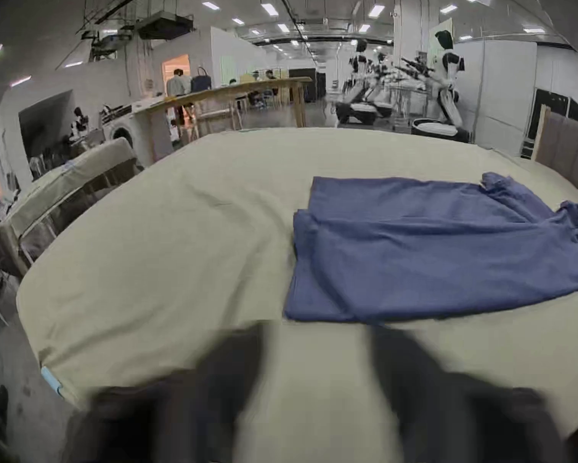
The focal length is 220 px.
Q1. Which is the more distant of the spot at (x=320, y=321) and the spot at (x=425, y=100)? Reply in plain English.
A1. The spot at (x=425, y=100), it's more distant.

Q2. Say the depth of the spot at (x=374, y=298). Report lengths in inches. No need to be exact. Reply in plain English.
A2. I'd estimate 8 inches.

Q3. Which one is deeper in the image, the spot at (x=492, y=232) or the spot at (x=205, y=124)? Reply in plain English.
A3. The spot at (x=205, y=124) is more distant.

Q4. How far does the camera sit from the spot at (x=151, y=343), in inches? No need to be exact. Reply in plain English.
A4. I'd say 7 inches.

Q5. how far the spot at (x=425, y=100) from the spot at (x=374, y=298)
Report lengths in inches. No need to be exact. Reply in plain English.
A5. Close to 199 inches.

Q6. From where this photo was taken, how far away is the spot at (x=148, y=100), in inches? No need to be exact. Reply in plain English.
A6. About 71 inches.

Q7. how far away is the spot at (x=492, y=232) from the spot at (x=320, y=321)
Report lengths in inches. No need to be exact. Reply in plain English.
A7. Straight line: 13 inches.

